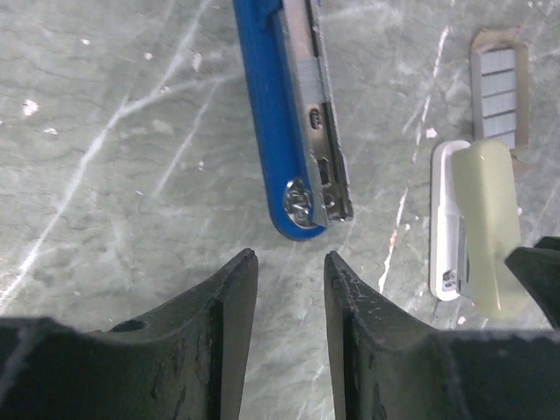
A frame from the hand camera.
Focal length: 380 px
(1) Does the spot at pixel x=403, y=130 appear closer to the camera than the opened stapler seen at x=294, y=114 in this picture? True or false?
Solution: False.
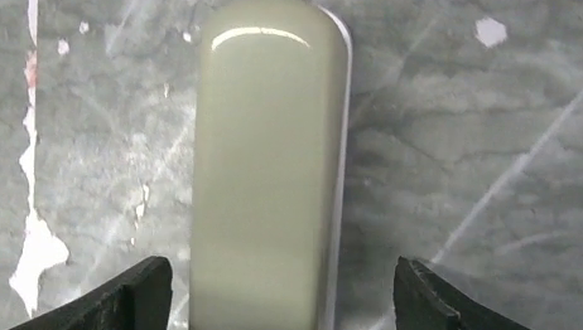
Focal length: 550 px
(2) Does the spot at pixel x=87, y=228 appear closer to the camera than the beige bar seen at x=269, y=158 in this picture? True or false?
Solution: False.
